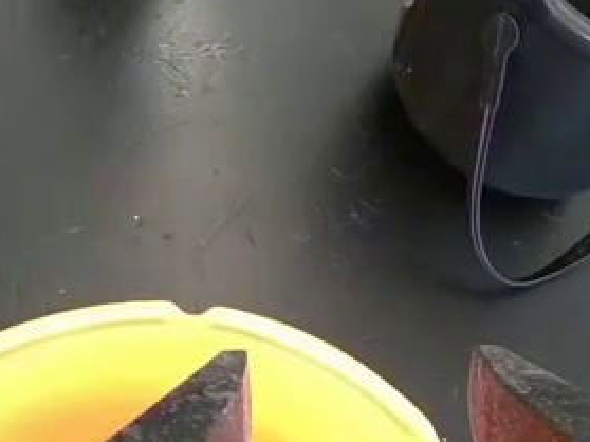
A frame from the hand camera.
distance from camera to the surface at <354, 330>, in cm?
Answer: I'd estimate 32 centimetres.
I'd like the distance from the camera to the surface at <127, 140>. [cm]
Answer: About 34 centimetres from the camera.
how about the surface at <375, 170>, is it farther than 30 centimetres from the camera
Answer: yep
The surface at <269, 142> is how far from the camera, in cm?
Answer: Maybe 36 centimetres.
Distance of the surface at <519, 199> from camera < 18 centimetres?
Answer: nope
